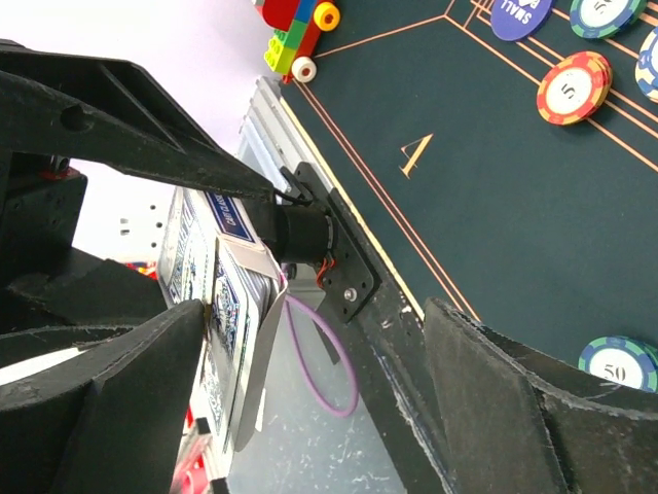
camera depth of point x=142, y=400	9 centimeters
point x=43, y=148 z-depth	13 centimeters
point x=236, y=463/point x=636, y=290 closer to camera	Point x=636, y=290
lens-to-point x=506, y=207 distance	33 centimeters
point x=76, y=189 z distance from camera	19 centimeters
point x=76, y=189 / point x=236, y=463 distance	61 centimeters
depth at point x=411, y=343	40 centimeters
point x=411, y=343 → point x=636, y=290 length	18 centimeters
